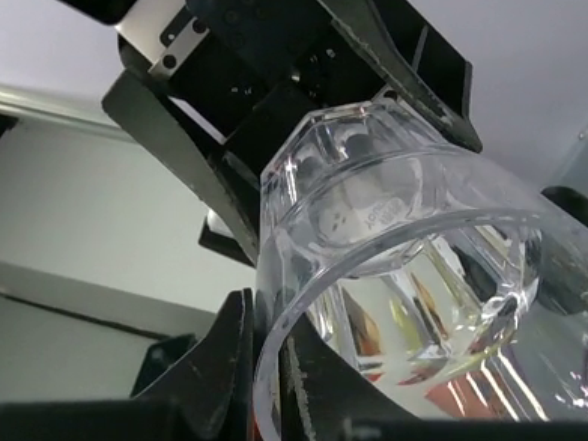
**Looking at this photo, would you say point x=193, y=44 is nearer to the camera than point x=433, y=316?**
No

**Please identify which of point x=206, y=9 and point x=584, y=355 is nearest the camera.**
Point x=584, y=355

**Need to know if point x=376, y=143 is further from the camera than point x=244, y=3.**
No

**Camera distance of point x=136, y=240 in cm? No need to be exact.**
283 centimetres

**How far would I have to move to get from point x=376, y=143 to point x=584, y=355 in a straight line in cm? No need to be exact.**
7 centimetres

